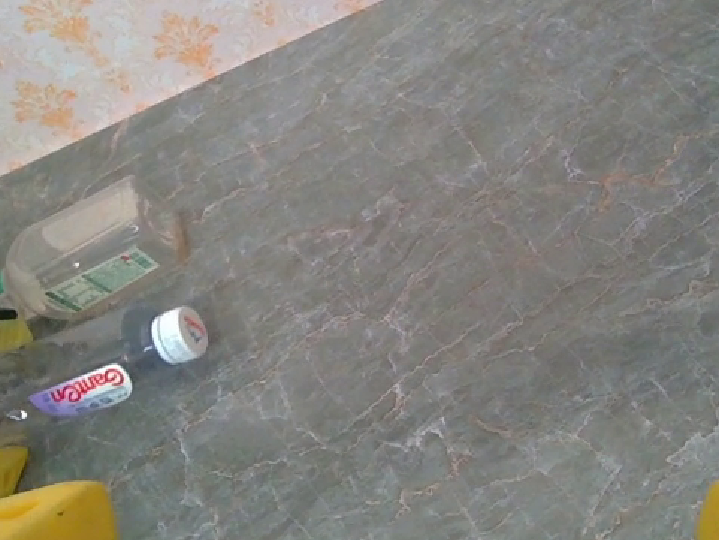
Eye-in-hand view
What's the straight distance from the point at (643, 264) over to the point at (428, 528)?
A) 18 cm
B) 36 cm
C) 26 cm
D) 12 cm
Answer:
A)
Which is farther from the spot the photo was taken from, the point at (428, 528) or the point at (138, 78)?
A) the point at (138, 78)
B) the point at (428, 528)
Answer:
A)
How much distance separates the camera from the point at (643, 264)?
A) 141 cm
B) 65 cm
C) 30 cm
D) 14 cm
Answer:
C)
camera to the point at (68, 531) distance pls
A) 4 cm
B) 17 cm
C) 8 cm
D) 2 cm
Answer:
C)
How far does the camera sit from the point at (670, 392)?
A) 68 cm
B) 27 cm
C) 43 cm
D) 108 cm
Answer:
B)
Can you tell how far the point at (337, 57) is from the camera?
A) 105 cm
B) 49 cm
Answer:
B)
